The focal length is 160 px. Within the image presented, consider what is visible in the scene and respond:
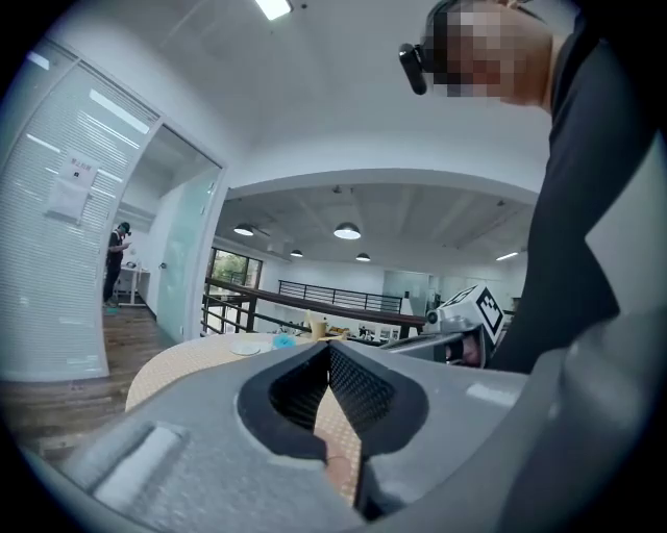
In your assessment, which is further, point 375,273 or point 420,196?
point 375,273

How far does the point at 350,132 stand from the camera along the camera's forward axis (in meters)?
1.40

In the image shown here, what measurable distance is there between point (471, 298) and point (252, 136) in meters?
2.90

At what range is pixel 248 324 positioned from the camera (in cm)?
140.1

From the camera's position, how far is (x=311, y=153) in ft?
4.88

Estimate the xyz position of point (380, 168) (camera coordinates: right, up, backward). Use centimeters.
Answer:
(44.8, 82.6, -120.0)

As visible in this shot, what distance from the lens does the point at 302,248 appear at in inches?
288.28

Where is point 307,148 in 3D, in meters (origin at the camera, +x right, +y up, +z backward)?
(-0.234, 1.294, -1.524)

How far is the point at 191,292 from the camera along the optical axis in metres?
1.38

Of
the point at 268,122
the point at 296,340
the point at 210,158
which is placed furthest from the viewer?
the point at 268,122

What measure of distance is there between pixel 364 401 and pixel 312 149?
1.96m

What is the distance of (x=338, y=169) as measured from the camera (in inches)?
52.30

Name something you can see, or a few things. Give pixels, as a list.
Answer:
- paper sheet (72, 192)

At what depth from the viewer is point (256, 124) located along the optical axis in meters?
1.82

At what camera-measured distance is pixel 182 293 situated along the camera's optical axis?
1391mm

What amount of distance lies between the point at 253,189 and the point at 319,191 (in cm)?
254.2

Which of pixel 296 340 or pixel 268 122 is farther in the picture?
pixel 268 122

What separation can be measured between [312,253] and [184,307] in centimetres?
601.8
